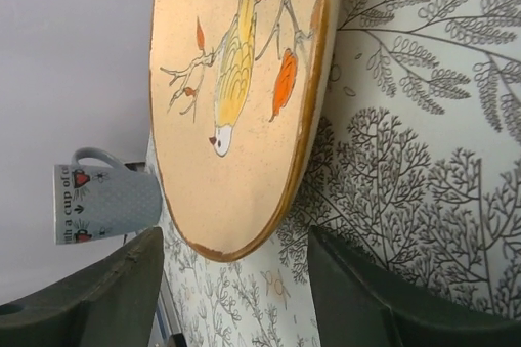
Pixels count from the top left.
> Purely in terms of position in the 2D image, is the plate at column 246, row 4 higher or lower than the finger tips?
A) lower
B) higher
B
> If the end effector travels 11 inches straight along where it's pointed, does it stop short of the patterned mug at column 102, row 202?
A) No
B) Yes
A
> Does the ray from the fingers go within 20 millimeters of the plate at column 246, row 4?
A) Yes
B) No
B
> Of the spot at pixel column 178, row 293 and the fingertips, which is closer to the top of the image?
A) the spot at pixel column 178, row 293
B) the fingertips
B
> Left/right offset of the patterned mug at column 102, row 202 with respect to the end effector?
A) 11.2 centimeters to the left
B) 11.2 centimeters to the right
A
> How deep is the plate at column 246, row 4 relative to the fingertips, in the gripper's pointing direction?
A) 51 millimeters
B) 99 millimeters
B
